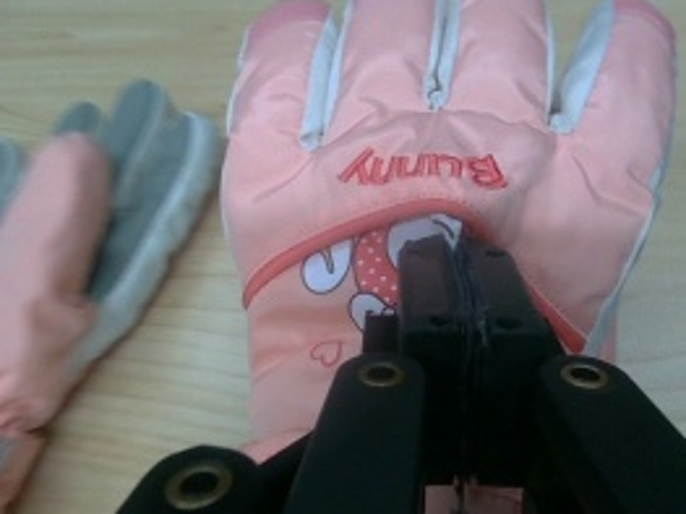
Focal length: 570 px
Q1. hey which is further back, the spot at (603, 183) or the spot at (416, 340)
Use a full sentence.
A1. Of the spot at (603, 183) and the spot at (416, 340), the one sitting further away is the spot at (603, 183).

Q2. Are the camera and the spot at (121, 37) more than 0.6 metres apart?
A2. no

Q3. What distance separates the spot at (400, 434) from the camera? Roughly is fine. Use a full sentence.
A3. The camera's distance to the spot at (400, 434) comes out to 0.06 metres.

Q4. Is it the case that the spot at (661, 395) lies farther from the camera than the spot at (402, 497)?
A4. yes

